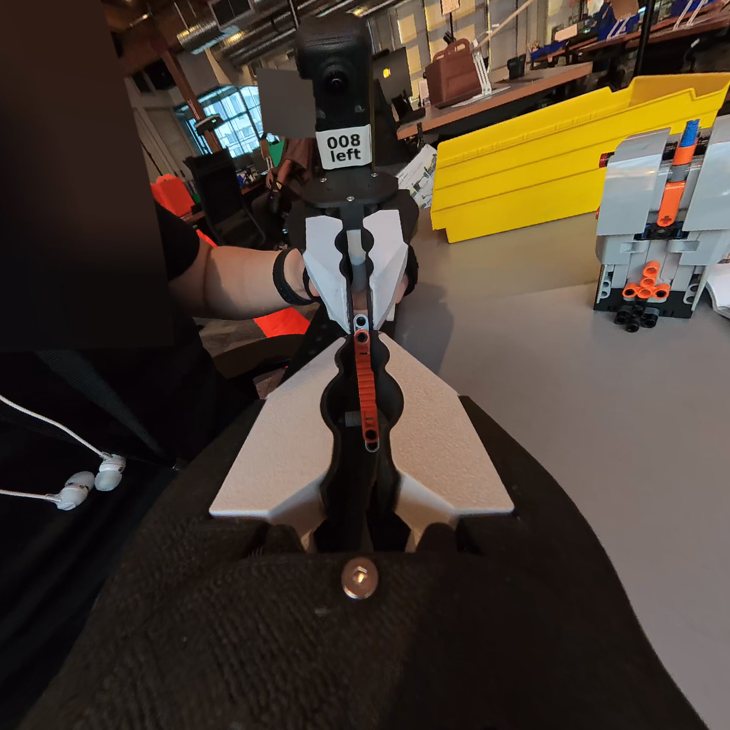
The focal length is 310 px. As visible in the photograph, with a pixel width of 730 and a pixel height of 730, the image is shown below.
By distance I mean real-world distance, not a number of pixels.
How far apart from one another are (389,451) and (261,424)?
0.037 m

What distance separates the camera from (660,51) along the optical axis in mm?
2318

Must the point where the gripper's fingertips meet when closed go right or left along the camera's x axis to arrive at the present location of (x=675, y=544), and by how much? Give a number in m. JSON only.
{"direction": "right", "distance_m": 0.133}

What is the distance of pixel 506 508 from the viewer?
0.064 m

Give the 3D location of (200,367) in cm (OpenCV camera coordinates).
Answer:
(-15.9, 0.2, 29.8)

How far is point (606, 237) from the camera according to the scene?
0.668 feet

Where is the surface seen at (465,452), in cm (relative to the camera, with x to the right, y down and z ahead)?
(2.5, 2.2, 7.7)

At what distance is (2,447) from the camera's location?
0.542 ft

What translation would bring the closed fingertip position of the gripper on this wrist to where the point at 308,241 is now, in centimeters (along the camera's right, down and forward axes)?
(-3.4, -6.5, 4.0)

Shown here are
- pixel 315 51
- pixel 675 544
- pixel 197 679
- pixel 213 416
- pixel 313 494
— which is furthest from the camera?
pixel 213 416

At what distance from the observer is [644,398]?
0.599 feet

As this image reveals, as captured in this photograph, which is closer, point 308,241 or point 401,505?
point 401,505

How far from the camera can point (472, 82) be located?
2.096 metres

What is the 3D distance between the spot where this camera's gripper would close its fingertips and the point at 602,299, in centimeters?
20.8

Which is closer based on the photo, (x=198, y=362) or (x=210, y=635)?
(x=210, y=635)

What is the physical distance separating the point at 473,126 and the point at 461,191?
1329mm

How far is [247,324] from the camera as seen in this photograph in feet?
7.186

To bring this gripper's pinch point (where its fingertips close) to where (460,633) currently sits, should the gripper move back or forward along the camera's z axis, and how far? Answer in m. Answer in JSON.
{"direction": "back", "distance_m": 0.109}

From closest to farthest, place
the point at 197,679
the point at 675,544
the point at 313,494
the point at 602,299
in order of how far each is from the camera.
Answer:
the point at 197,679 → the point at 313,494 → the point at 675,544 → the point at 602,299

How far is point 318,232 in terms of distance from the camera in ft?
0.651

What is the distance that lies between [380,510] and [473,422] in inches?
4.59

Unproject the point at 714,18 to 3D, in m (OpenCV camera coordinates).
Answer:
(2.163, -2.146, 1.895)

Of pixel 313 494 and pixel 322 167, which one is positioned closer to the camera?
pixel 313 494

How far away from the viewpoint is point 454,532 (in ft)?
0.205

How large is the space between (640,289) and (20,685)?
17.23 inches

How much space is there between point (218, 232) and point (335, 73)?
2.263 meters

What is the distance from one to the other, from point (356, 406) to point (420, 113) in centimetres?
221.1
